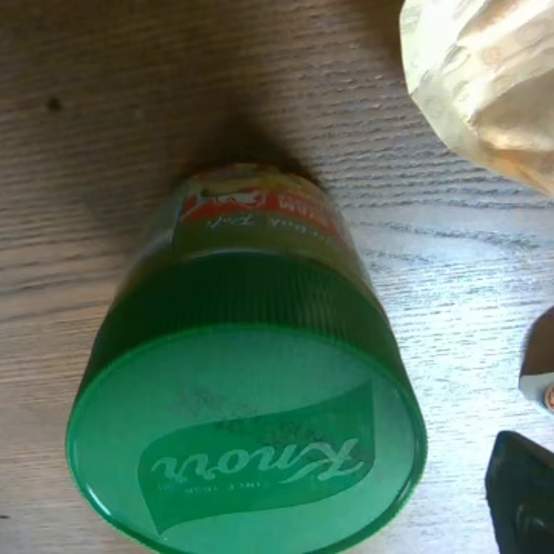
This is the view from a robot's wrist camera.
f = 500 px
### How far does the green-lidded jar sit from the gripper fingertips? A rough figure will do. Write numbers in words.
Eight millimetres.

